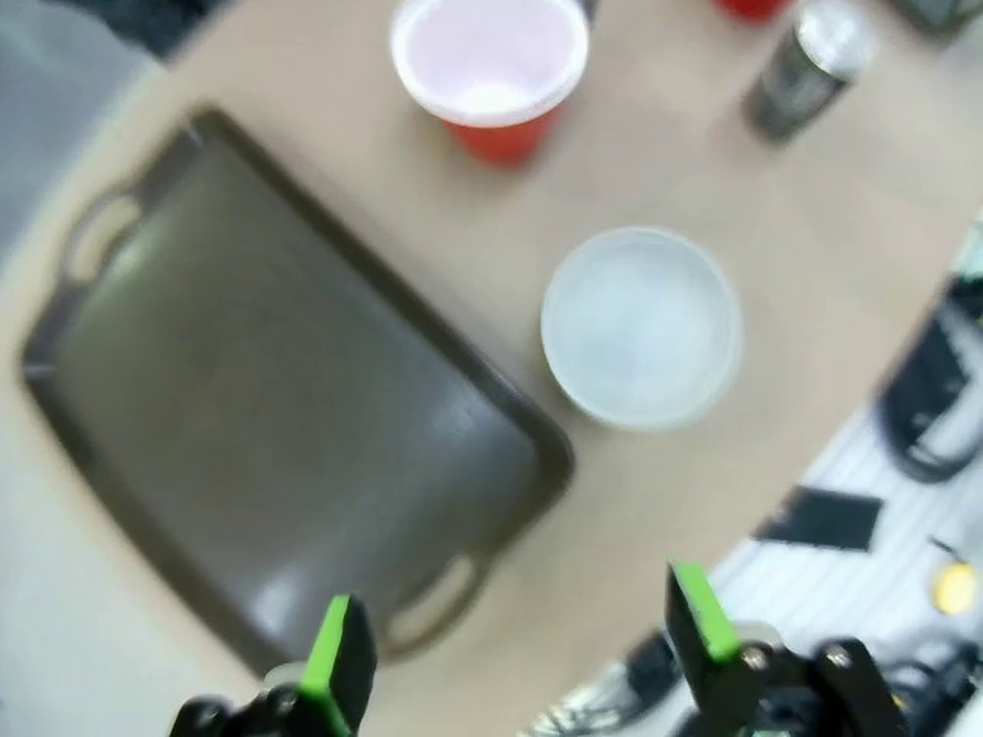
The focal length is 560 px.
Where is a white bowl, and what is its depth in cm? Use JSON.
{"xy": [642, 329], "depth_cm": 36.0}
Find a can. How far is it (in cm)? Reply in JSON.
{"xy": [820, 57], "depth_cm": 24.3}
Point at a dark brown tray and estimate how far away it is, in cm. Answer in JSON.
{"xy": [287, 430], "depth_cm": 34.3}
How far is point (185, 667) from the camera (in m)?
0.354
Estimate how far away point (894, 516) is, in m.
0.526
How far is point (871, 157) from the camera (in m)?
0.364
